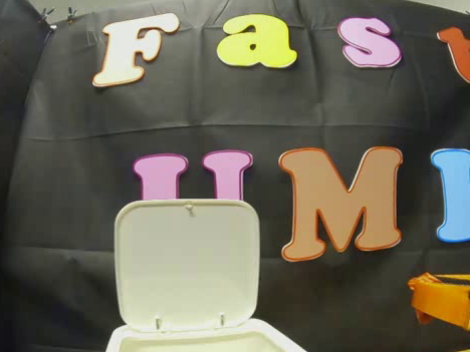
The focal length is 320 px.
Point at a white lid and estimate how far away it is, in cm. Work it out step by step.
Pixel: (185, 239)
Edges: (116, 266), (258, 263)
Apparent span = sqrt((258 - 116)^2 + (266 - 263)^2) = 142 px
Actual span ≈ 18.9 cm
Depth = focal length * actual span / apparent span = 320 * 18.9 / 142 = 42.6 cm
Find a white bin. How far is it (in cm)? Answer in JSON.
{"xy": [203, 291], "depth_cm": 41.3}
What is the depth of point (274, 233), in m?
0.767
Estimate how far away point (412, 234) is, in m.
0.676
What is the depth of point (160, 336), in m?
0.393
